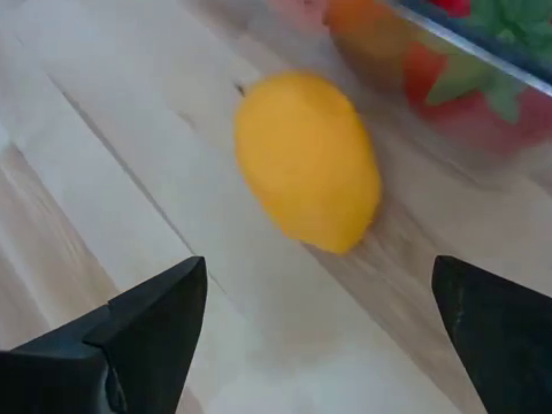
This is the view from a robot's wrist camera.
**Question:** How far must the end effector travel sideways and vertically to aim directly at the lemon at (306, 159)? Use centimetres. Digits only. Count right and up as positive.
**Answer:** -0.3, 2.7

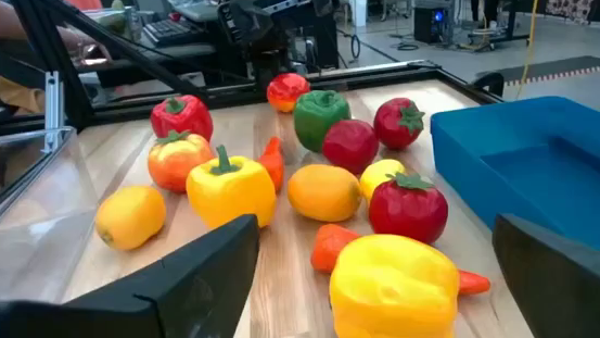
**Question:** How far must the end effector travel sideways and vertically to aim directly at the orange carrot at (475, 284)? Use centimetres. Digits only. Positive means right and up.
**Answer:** 8.7, -11.5

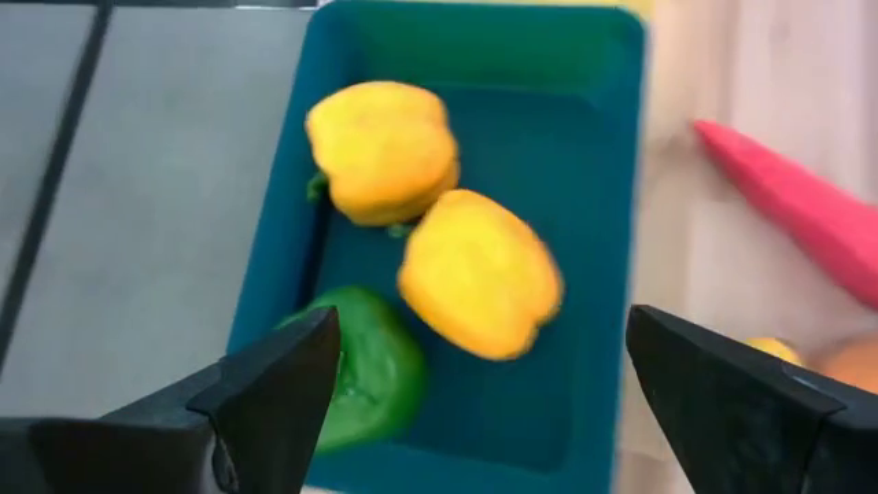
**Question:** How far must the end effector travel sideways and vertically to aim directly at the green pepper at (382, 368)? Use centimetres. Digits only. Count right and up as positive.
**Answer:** -3.7, -5.9

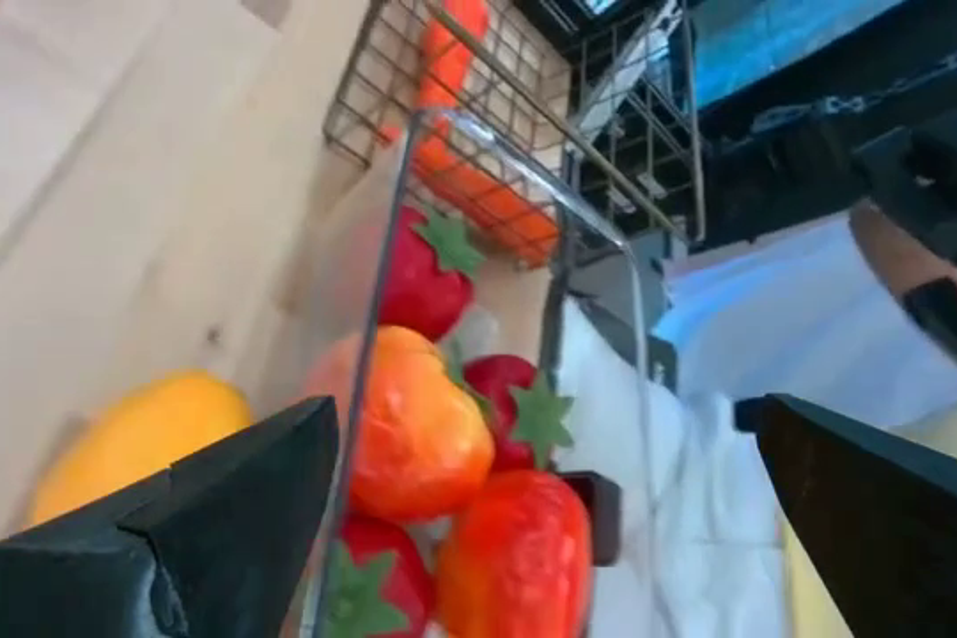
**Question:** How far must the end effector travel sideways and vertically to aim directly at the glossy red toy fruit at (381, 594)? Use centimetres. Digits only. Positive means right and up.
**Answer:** -4.9, -9.5

